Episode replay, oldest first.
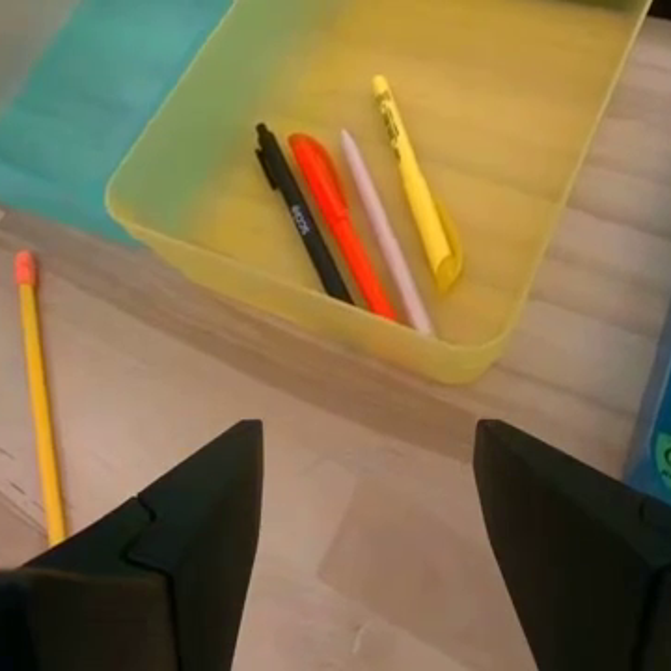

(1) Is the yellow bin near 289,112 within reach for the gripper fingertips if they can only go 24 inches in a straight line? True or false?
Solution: true
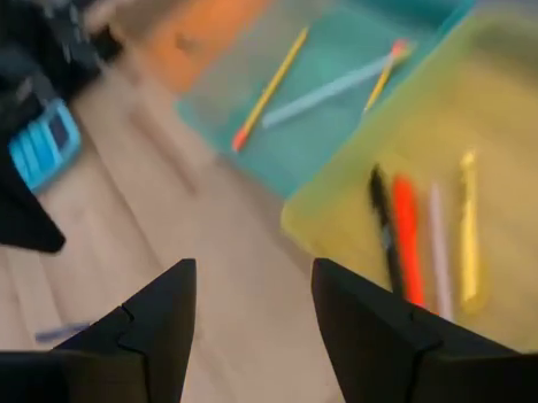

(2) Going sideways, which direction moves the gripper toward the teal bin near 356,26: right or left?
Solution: right
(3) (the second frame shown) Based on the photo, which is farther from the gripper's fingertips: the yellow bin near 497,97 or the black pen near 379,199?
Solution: yellow bin
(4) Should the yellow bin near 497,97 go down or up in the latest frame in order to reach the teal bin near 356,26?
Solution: up
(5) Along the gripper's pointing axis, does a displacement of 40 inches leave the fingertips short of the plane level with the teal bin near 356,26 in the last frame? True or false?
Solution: false
